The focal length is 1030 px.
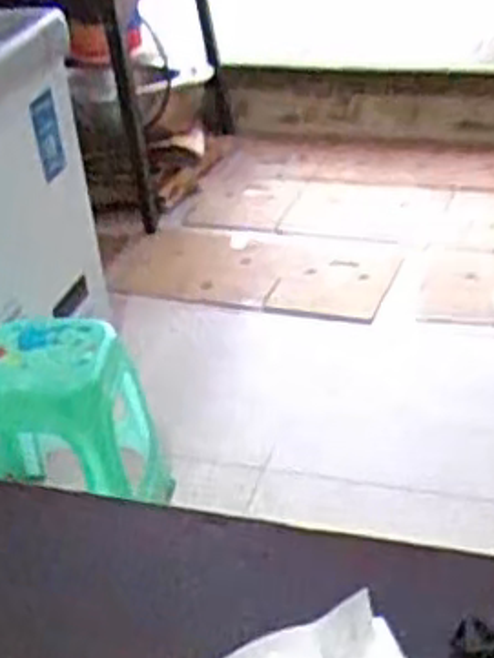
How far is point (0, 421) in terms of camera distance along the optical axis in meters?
1.789

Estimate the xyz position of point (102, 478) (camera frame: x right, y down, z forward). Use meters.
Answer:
(-0.258, 0.269, 1.820)

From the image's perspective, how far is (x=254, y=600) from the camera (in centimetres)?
90.0

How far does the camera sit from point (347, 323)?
2529 millimetres

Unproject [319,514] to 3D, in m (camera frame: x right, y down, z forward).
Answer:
(0.149, 0.381, 2.073)

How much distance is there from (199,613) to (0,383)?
967 millimetres

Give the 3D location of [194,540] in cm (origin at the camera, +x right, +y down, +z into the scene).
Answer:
(-4.8, 19.0, 90.6)

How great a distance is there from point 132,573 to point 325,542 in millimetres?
176

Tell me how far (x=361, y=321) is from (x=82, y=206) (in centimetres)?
74.5

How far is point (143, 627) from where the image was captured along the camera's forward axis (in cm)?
90.9

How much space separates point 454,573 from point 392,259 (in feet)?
6.344

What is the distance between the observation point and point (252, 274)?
8.978 feet

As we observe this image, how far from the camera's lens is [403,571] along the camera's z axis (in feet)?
2.859

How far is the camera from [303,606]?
0.890m

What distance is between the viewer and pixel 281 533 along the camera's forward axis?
903mm

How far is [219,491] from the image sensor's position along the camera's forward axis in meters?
2.067

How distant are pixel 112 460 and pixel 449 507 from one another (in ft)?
2.173

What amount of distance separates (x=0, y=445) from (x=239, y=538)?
3.406 ft
